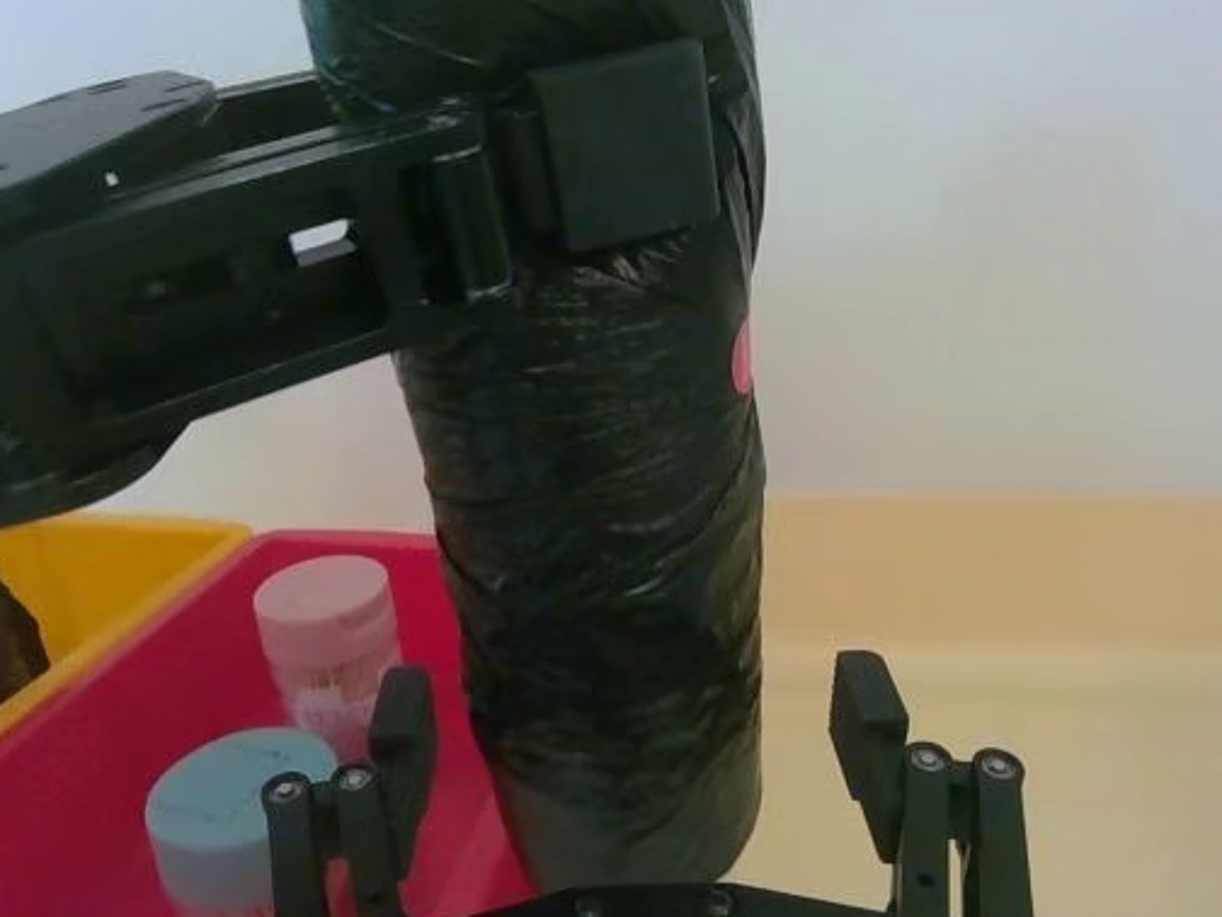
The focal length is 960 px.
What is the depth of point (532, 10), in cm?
9.2
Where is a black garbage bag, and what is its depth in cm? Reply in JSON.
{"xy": [587, 420], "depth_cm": 11.2}
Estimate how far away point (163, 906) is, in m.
0.324
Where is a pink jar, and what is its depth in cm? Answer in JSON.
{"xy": [326, 612], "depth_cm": 34.1}
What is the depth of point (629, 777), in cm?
13.8
